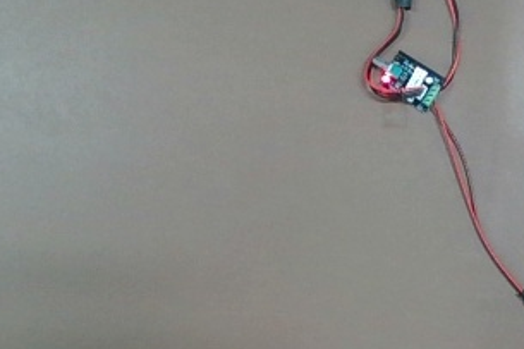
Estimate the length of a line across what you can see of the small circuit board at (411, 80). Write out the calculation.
Actual size ≈ 5.1 cm
Edge pixels: (387, 65), (436, 96)
Size in pixels = √((436 - 387)² + (96 - 65)²) = 58 px
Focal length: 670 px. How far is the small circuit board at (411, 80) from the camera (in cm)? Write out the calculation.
Depth = focal length × actual size / size in pixels = 670 × 5.1 / 58 = 58.9 cm
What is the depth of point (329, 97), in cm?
59.5
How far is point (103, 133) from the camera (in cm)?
59.3
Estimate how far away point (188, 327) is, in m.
0.610
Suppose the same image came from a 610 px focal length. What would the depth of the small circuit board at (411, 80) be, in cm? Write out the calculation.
Depth = focal length × actual size / size in pixels = 610 × 5.1 / 58 = 53.6 cm
